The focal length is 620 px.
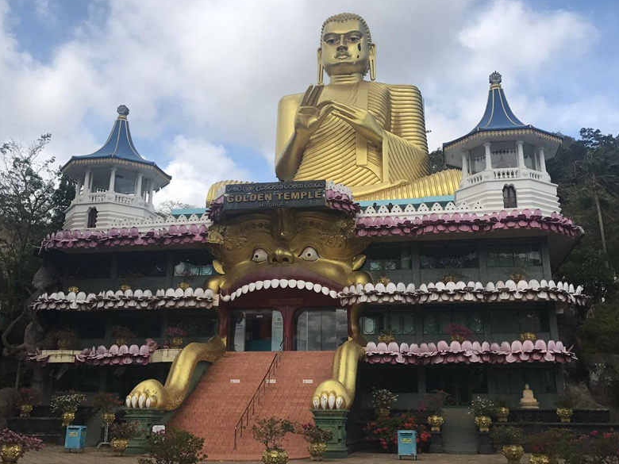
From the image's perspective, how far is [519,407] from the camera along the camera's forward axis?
831 inches

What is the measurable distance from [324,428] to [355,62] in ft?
76.3

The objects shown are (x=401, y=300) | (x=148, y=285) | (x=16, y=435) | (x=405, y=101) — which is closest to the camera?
(x=16, y=435)

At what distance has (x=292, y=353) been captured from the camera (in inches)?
898

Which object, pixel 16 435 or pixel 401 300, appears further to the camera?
pixel 401 300

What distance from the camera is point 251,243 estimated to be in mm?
25062

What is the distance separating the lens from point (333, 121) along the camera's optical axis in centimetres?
3193

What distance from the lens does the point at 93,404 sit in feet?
71.0

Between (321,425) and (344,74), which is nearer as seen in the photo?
(321,425)

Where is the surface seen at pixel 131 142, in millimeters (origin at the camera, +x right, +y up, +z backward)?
(-8948, 4505, -30909)

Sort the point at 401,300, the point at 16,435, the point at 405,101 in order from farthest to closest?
the point at 405,101
the point at 401,300
the point at 16,435

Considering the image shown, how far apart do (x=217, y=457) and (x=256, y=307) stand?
9.55 metres

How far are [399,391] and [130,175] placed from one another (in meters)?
16.9

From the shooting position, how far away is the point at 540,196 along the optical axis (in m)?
25.4

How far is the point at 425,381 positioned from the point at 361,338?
114 inches

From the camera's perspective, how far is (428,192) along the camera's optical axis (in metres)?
28.0

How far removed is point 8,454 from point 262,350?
16.3m

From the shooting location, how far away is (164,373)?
24.1 m

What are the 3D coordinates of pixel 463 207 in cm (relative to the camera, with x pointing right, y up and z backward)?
(605, 97, -2423)

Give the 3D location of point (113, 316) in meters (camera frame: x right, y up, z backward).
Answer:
(-8.53, -3.65, -26.72)

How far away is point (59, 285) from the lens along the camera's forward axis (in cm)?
2736

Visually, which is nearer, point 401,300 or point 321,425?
point 321,425

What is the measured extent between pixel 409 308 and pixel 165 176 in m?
14.2
